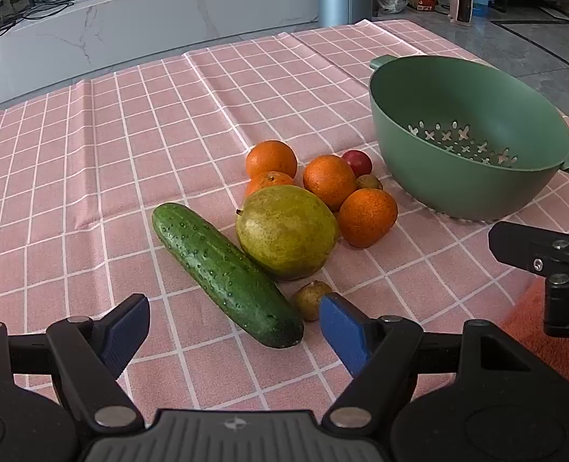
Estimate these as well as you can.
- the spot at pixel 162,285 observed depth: 286 mm
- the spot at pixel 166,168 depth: 381 mm
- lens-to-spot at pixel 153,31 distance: 1527 mm
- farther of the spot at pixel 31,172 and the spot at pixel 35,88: The spot at pixel 35,88
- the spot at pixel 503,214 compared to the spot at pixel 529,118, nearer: The spot at pixel 503,214
